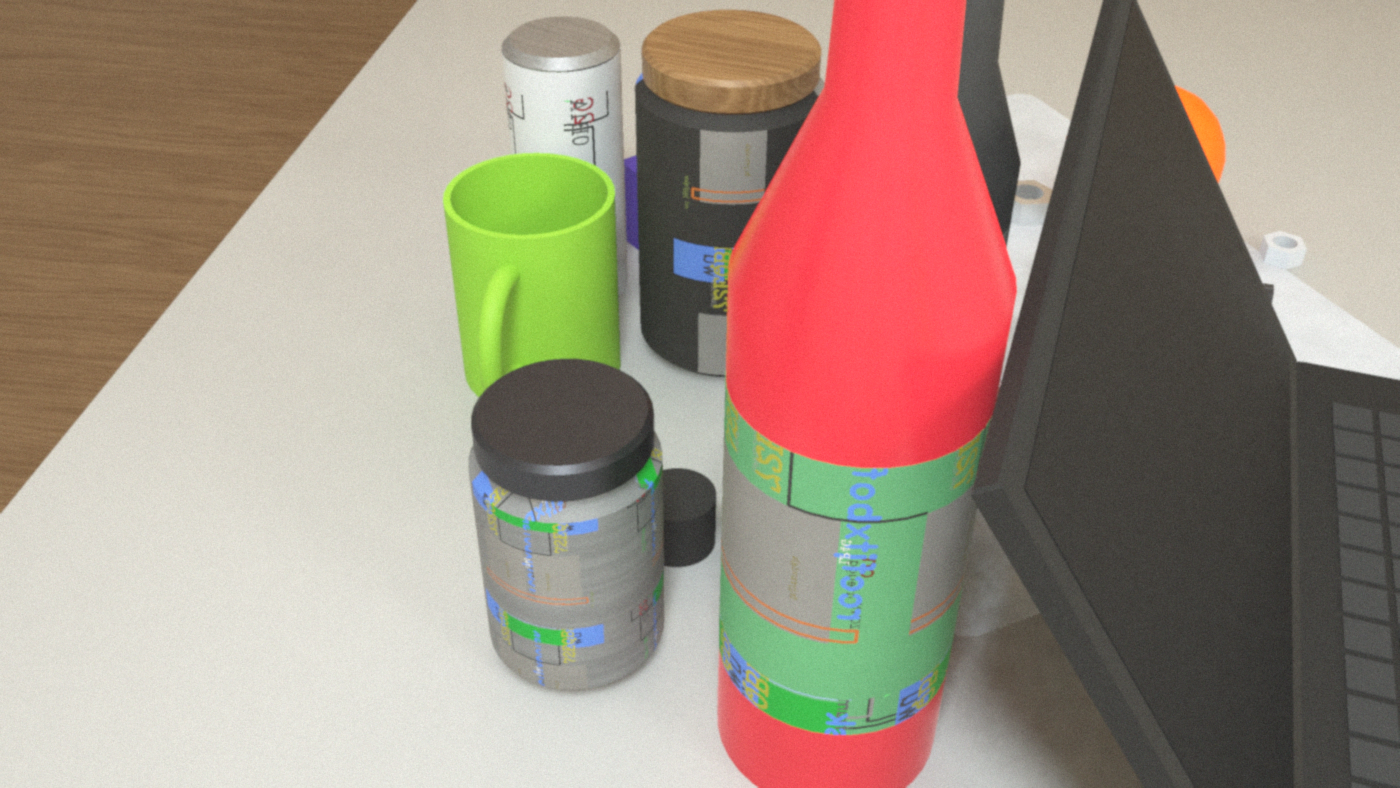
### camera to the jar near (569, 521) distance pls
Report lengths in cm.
42.5

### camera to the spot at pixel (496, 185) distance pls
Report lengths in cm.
60.4

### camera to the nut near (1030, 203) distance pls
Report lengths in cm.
72.6

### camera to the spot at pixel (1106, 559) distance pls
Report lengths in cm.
34.4

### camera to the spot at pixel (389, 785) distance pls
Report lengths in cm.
44.9

